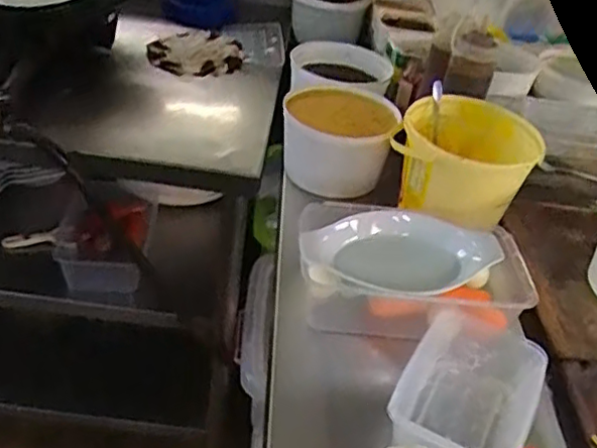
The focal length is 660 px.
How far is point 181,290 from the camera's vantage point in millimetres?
1369

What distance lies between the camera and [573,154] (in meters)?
1.11

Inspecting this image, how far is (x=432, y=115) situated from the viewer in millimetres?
919

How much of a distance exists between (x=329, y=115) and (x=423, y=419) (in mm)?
497

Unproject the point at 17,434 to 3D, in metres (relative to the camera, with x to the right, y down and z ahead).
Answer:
(-0.574, 0.429, 1.348)

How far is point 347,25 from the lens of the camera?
1.43 metres

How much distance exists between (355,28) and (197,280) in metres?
0.65

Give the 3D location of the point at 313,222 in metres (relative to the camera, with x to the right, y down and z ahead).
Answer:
(0.017, -0.002, 0.776)

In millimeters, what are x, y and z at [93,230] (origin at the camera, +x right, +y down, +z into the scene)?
(-399, 13, 1283)

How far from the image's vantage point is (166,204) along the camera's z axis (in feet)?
4.44

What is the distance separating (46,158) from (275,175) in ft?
1.48

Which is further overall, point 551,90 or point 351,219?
point 551,90

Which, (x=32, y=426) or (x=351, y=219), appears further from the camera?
(x=32, y=426)

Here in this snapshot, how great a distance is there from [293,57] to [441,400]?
0.66 metres

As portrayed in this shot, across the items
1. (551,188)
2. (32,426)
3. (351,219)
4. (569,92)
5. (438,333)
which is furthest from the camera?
(32,426)

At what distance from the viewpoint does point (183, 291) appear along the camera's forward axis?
1.36m

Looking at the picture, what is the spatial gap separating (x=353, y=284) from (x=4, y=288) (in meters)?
0.72

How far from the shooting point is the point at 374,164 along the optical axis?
94.8 cm

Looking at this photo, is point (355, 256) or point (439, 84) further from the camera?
point (439, 84)

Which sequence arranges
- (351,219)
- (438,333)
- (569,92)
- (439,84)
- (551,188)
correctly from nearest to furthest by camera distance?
(438,333), (351,219), (439,84), (551,188), (569,92)

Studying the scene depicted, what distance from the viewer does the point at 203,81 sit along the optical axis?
1193 millimetres

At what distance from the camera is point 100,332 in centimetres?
123.9

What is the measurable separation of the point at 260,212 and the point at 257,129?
296 millimetres
